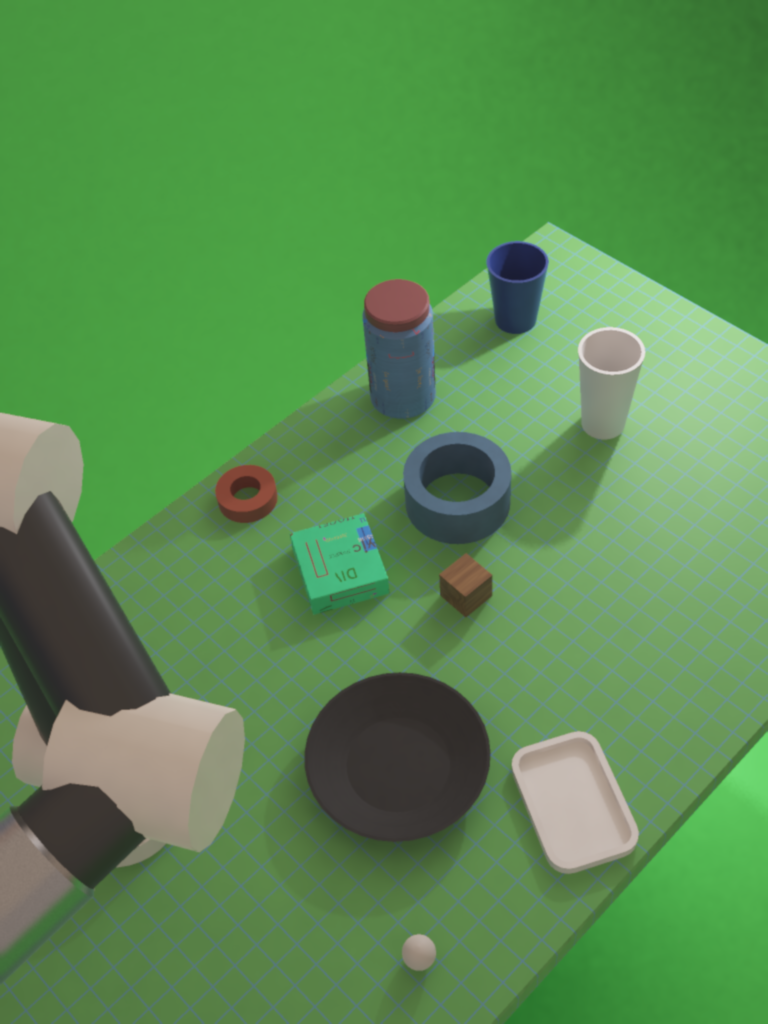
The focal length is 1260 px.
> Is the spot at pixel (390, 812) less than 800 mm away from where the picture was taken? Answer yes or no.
no
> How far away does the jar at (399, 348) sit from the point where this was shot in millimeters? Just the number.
1286
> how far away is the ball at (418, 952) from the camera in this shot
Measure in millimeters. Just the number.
994
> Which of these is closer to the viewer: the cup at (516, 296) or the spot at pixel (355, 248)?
cup at (516, 296)
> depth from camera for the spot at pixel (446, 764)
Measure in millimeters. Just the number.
1116
